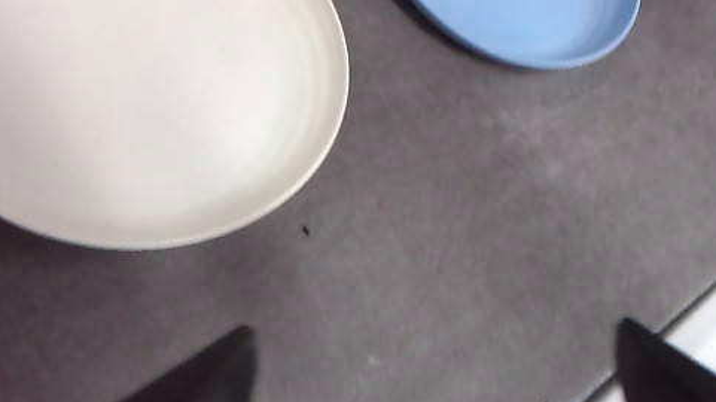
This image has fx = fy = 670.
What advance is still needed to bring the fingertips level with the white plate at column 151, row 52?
Approximately 24 cm.
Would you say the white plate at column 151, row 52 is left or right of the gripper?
The white plate at column 151, row 52? left.
